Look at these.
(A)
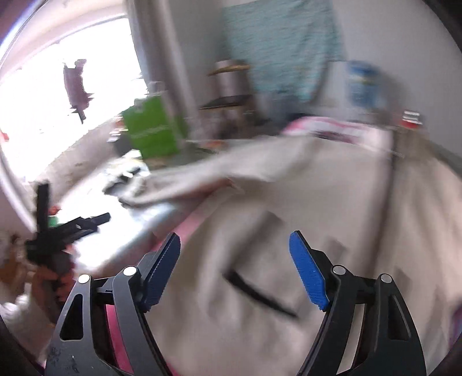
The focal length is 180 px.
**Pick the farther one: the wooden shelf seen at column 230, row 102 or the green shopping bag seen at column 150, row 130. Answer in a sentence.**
The wooden shelf is farther.

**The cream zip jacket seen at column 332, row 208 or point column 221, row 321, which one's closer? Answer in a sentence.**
Point column 221, row 321 is nearer.

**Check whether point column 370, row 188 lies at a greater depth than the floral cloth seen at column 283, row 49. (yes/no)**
No

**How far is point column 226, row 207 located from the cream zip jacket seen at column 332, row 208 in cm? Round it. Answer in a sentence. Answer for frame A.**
My estimate is 15 cm.

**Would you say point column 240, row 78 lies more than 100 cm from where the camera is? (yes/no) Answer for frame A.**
Yes

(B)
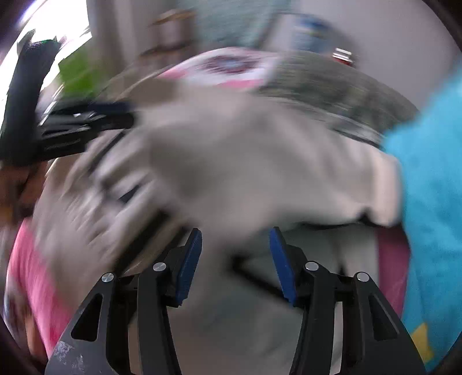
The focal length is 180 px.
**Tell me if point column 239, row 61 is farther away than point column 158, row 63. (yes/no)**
No

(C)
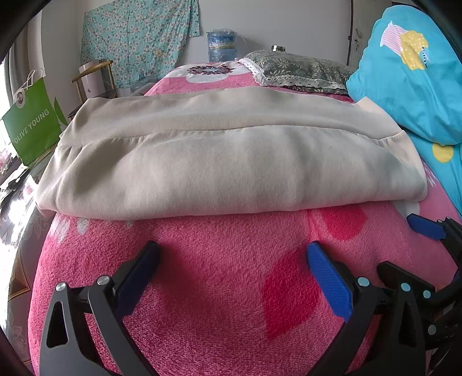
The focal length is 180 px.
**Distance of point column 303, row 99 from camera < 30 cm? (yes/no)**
Yes

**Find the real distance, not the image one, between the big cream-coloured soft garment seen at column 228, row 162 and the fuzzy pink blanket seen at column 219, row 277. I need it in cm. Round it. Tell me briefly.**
About 7 cm, straight-line.

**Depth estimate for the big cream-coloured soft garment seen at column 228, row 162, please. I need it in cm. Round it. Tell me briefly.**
10 cm.

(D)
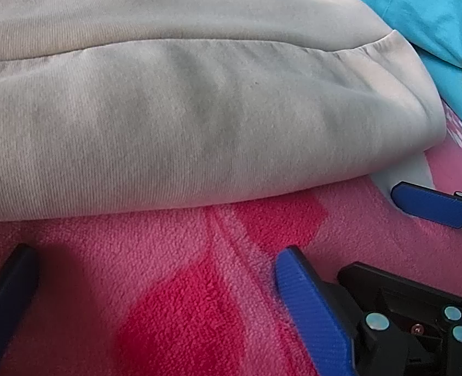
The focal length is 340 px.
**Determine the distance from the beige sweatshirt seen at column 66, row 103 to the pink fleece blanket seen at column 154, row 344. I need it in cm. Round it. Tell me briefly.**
Approximately 8 cm.

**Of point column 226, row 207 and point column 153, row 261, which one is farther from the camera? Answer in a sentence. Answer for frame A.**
I'd go with point column 226, row 207.

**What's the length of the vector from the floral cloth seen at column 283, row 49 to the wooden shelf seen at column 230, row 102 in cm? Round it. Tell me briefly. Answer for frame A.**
About 73 cm apart.

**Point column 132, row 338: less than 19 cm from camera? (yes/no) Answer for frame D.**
Yes

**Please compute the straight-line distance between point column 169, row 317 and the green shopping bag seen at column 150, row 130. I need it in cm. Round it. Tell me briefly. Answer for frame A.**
Straight line: 52 cm.

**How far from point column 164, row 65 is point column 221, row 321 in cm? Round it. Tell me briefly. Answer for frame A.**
~196 cm

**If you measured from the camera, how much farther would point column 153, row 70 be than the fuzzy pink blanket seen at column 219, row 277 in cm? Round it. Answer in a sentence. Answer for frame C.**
Point column 153, row 70 is 124 cm farther back.

